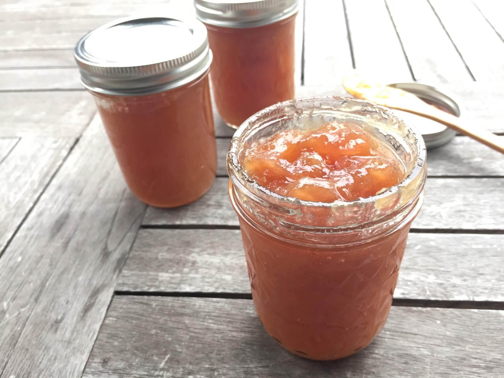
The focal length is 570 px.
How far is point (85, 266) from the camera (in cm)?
27.6
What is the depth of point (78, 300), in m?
0.260
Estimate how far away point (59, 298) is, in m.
0.262
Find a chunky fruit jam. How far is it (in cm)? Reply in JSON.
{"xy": [323, 163], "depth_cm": 21.3}
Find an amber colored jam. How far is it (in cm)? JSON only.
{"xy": [322, 271], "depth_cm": 19.7}
